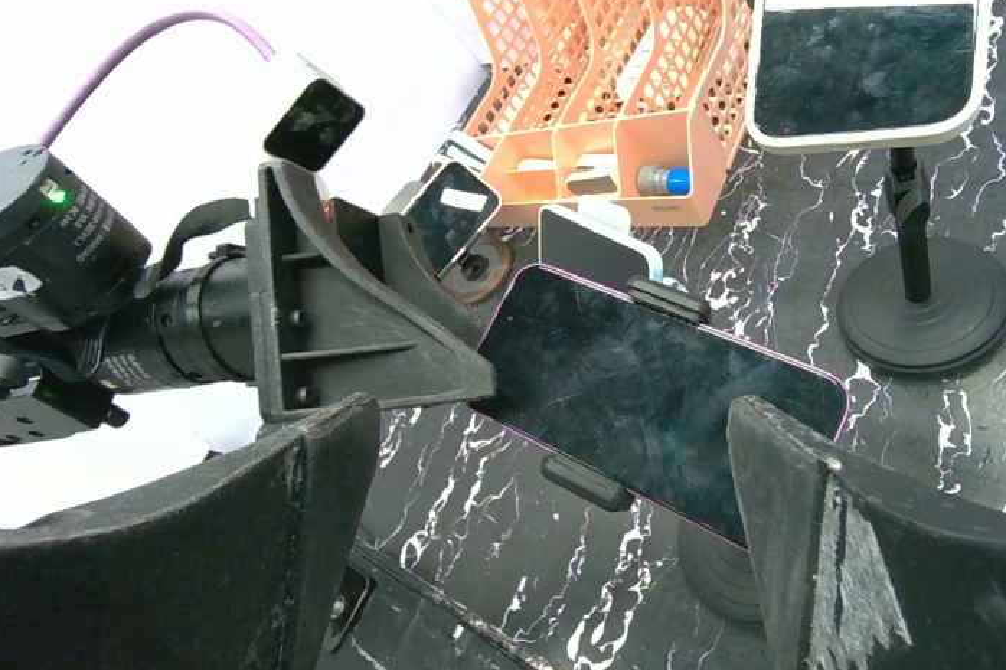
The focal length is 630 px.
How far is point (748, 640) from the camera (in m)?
0.390
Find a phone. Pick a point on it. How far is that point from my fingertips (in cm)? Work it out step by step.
Where the fingertips would meet: pixel (550, 407), depth: about 14.9 cm
Phone: pixel (621, 381), depth: about 24.7 cm
Forward = object depth - fingertip depth = 24.7 - 14.9 = 9.8 cm
Right of the fingertips: about 2.3 cm
Down from the fingertips: about 0.1 cm
Total distance = sqrt(forward^2 + right^2 + down^2) = sqrt(9.8^2 + 2.3^2 + 0.1^2) = 10.1 cm
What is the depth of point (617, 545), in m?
0.470
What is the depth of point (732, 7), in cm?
65.2
